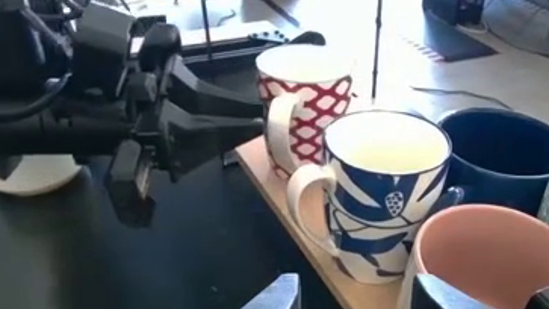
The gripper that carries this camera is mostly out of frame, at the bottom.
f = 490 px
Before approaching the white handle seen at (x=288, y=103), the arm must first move 3 cm to the left and 1 cm up.
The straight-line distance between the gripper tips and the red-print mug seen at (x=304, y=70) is 32 cm.
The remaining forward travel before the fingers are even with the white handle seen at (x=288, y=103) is 29 cm.
